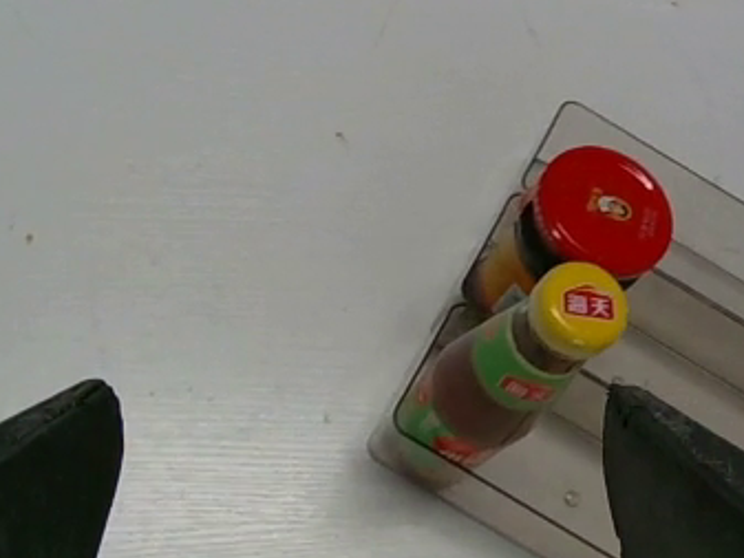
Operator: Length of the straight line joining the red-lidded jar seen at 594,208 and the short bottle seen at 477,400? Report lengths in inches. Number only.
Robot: 4.1
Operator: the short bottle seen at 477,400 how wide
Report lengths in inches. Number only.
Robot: 1.6
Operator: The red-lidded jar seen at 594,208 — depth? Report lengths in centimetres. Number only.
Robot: 38.5
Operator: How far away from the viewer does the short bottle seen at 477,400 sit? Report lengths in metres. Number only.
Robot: 0.354
